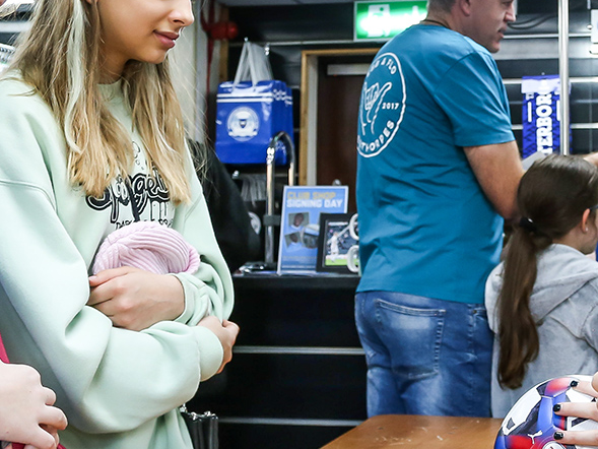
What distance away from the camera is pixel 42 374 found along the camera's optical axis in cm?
138

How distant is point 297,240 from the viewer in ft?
12.4

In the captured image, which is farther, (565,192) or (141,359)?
(565,192)

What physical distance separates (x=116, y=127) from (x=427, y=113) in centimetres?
105

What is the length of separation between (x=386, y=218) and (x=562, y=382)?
1287 mm

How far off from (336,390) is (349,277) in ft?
1.37

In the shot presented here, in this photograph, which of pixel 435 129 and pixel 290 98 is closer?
pixel 435 129

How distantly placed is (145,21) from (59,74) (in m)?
0.16

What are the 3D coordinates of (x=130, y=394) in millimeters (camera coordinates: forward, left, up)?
(1410, 232, -242)

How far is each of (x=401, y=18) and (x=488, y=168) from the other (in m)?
5.05

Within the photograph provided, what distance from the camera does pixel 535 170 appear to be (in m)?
2.39

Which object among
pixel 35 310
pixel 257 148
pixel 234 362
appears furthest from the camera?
pixel 257 148

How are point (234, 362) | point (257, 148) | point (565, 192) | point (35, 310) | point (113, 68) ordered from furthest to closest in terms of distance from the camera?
point (257, 148)
point (234, 362)
point (565, 192)
point (113, 68)
point (35, 310)

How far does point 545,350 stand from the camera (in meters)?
2.30

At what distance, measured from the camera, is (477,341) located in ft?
7.81

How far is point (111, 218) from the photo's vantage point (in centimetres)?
155

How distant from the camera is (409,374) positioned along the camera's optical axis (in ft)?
7.87

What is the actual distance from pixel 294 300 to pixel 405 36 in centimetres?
124

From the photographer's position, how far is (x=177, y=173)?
1675mm

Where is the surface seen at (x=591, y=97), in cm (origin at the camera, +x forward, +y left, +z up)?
(694, -218, 97)

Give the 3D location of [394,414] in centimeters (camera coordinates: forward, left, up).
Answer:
(225, -23, -45)

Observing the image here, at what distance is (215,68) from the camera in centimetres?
772

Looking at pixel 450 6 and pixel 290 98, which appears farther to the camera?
pixel 290 98
